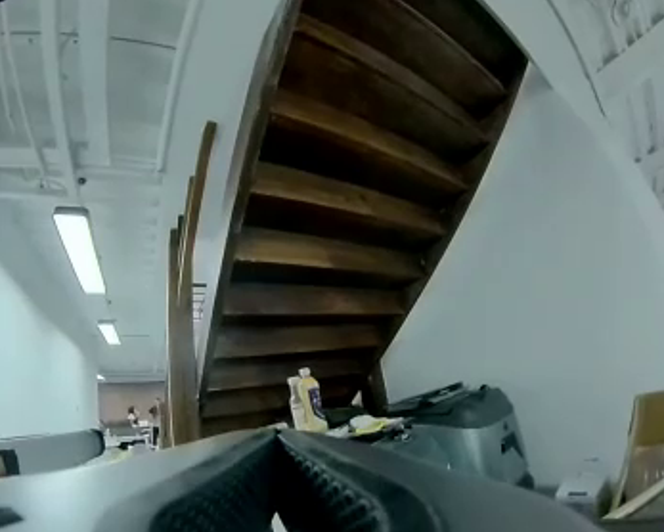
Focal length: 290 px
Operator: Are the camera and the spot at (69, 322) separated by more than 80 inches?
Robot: yes
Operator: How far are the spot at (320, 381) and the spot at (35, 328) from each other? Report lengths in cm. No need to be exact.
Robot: 285
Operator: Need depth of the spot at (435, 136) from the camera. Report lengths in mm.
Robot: 1416
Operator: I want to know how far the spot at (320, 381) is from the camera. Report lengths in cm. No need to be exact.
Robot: 204
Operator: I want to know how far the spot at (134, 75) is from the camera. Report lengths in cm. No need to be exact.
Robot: 106
